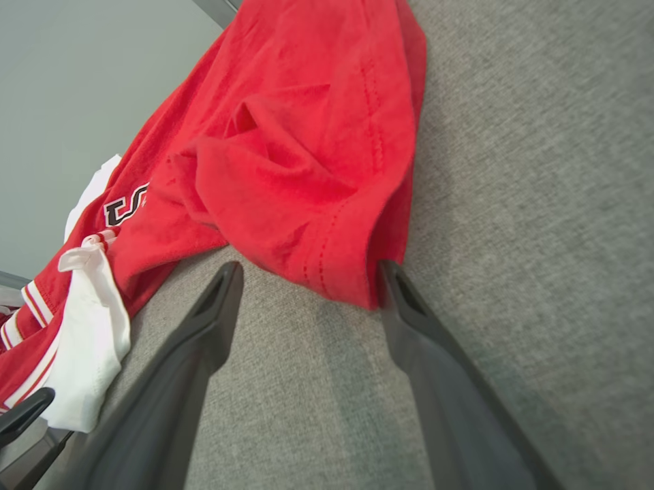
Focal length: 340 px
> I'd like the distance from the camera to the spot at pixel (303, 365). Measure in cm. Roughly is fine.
12
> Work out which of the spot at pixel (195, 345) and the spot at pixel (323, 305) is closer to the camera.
spot at pixel (195, 345)
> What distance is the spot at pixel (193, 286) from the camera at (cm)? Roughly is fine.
17
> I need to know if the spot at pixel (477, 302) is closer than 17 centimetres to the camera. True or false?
True
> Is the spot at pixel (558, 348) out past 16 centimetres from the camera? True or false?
False
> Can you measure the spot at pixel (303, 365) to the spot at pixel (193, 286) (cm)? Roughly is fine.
8
